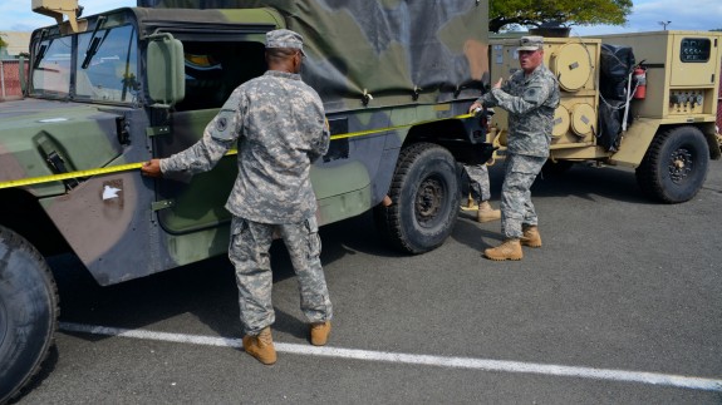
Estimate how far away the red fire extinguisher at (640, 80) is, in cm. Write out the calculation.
Edges: (640, 65), (639, 100)
Physical span ≈ 38.0 cm
Span in pixels = √((640 - 639)² + (100 - 65)²) = 35 px
Focal length ≈ 580 px
Distance = focal length · physical span / span in pixels = 580 · 38.0 / 35 = 629.7 cm
